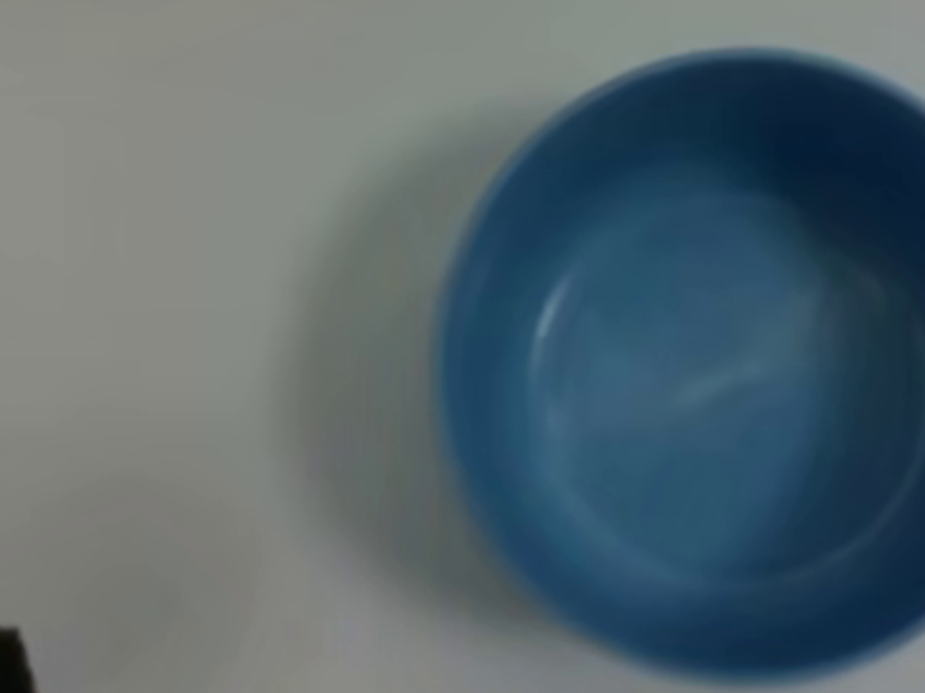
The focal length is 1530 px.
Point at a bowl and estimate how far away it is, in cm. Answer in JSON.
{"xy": [749, 355], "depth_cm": 33.3}
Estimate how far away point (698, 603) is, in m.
0.320
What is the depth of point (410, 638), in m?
0.325
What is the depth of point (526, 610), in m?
0.325
